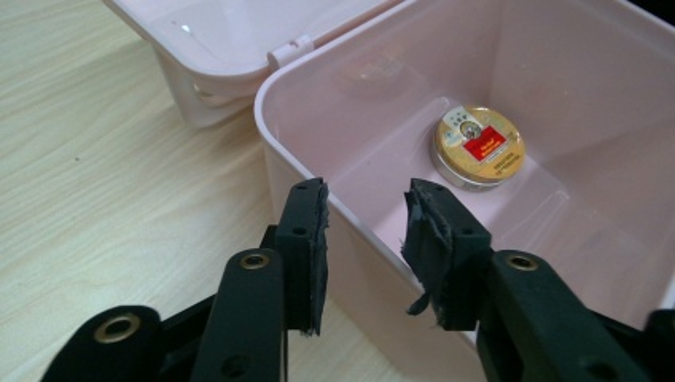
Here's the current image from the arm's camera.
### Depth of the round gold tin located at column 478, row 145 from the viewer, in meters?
0.27

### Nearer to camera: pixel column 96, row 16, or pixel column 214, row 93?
pixel column 214, row 93

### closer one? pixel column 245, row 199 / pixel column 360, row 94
pixel column 360, row 94

